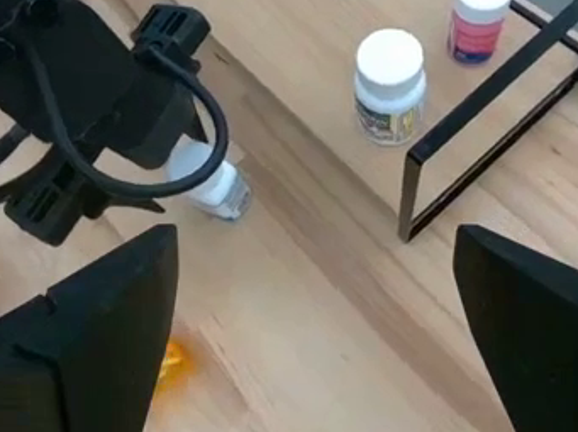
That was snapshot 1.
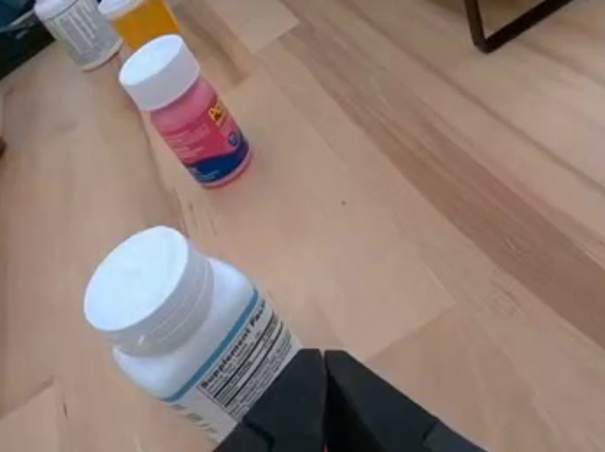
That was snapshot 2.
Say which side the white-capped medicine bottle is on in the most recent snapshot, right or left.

left

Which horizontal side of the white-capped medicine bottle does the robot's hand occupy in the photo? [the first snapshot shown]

left

